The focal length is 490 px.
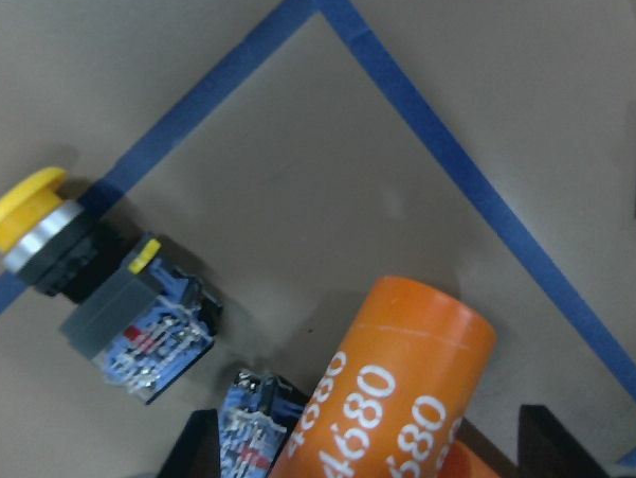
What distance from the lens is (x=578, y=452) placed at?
0.375ft

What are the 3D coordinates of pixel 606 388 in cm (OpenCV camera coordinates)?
(12.4, 6.4, 20.8)

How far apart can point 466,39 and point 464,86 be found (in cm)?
1.5

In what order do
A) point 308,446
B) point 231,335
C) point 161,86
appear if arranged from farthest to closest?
point 231,335 > point 161,86 > point 308,446

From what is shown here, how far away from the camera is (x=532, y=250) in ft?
0.624

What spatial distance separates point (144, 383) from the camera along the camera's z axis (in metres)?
0.163

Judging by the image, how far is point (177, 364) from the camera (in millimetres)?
163

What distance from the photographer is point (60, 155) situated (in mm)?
171

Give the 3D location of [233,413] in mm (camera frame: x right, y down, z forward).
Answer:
(-31, 63, 178)

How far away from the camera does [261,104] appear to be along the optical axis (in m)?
0.171

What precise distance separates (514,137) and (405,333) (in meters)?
0.084

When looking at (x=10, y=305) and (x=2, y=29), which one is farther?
(x=10, y=305)

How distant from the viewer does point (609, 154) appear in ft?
0.596

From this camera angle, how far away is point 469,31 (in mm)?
168

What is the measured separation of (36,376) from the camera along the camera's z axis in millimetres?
192

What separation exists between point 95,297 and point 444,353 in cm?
11.0

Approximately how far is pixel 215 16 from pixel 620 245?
17.3 cm

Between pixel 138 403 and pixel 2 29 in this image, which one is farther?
pixel 138 403

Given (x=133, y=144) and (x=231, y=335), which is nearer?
(x=133, y=144)

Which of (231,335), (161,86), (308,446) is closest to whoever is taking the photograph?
(308,446)

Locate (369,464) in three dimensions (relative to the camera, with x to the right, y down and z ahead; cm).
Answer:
(1.5, 6.4, 13.8)

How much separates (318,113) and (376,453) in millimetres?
111

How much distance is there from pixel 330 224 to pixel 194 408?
0.094 meters
